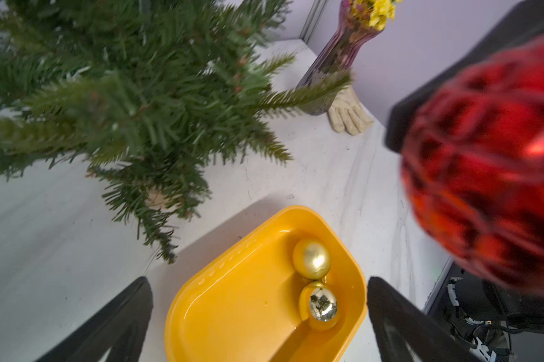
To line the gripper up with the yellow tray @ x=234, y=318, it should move 3.9 cm left and 21.2 cm down.
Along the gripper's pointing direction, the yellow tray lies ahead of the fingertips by 10.9 cm.
